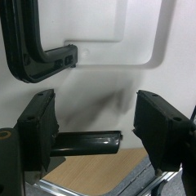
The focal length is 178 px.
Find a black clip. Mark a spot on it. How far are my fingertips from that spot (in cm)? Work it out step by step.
Where the fingertips would meet: pixel (94, 109), depth ≈ 11.4 cm
Black clip: pixel (86, 143), depth ≈ 12.2 cm
Ahead = object depth − fingertip depth = 12.2 − 11.4 = 0.8 cm
Right of the fingertips ≈ -0.5 cm
Down from the fingertips ≈ 2.4 cm
Straight-line distance = √(ahead² + right² + down²) = √(0.8² + (-0.5)² + 2.4²) = 2.6 cm
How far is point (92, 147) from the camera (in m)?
0.123
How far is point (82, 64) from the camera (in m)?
0.104
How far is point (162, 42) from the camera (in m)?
0.104
